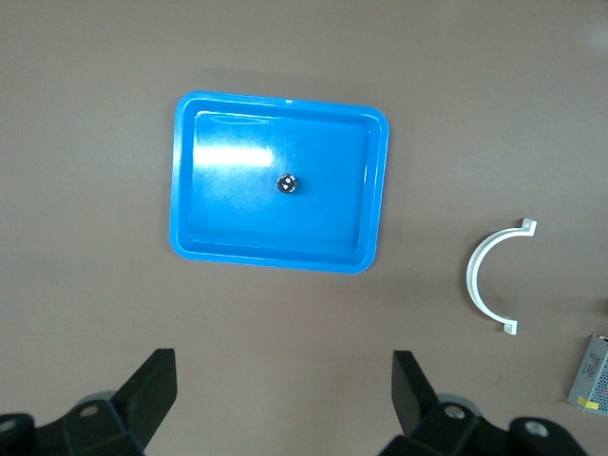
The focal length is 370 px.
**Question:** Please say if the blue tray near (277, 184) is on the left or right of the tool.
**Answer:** left

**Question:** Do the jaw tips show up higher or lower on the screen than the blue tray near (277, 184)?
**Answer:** lower

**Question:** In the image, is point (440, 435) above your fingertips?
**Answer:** no

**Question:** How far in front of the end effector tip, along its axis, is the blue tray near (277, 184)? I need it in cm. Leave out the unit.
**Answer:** 41.5

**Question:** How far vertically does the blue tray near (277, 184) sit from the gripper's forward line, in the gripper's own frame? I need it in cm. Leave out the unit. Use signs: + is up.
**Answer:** 9.9

